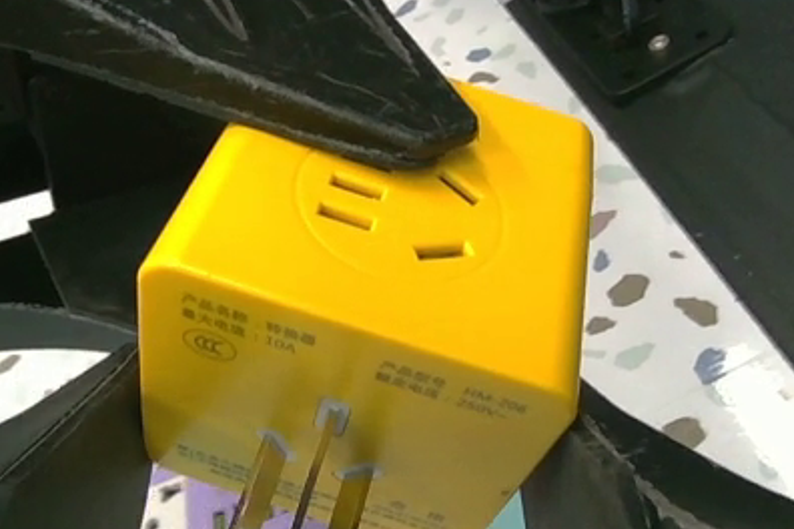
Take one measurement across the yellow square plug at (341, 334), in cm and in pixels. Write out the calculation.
Physical size: about 6.0 cm
Endpoints: (139, 334), (578, 334)
Size in the image = 578 - 139 = 439 px
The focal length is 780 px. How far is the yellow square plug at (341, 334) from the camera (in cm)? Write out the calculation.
Depth = focal length * physical size / size in the image = 780 * 6.0 / 439 = 10.7 cm
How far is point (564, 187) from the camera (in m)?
0.120
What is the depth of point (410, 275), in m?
0.105
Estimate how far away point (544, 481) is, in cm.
8.3
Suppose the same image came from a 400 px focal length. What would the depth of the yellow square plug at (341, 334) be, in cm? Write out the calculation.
Depth = focal length * physical size / size in the image = 400 * 6.0 / 439 = 5.5 cm
